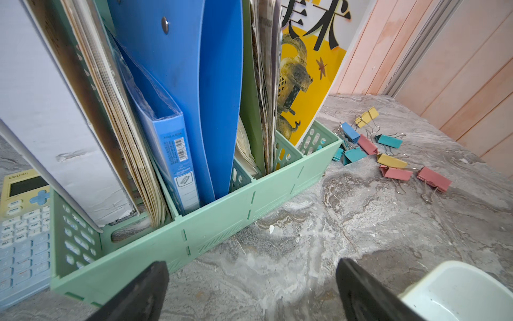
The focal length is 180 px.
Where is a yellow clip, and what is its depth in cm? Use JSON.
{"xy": [385, 159], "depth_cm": 37.1}
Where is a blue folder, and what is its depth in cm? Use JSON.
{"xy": [216, 75], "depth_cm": 12.8}
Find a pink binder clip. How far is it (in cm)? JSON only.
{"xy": [366, 144], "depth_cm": 40.7}
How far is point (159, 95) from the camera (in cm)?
12.2
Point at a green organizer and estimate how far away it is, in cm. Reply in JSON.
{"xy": [95, 265], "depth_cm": 12.1}
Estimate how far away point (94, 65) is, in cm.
10.0
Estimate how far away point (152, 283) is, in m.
0.080
